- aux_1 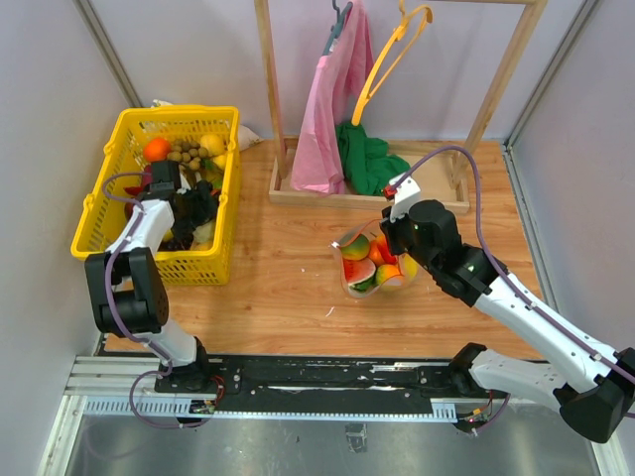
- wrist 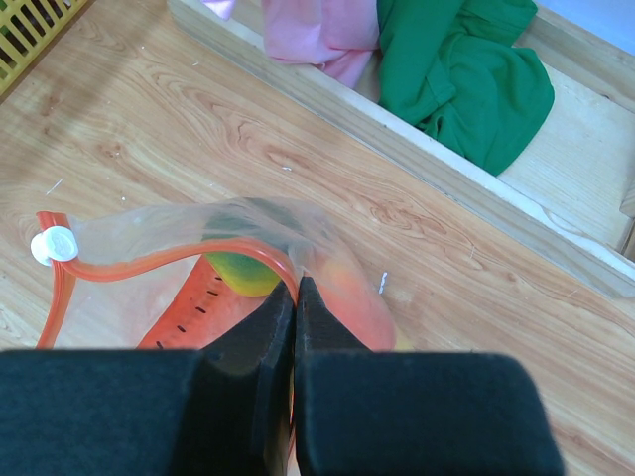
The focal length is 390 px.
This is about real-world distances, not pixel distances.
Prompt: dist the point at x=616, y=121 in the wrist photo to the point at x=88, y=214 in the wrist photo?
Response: 59.5 cm

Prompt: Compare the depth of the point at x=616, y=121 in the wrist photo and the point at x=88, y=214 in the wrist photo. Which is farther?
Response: the point at x=616, y=121 in the wrist photo

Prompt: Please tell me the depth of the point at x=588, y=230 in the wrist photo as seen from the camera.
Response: 41.1 cm

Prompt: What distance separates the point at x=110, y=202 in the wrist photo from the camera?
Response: 38.9 cm

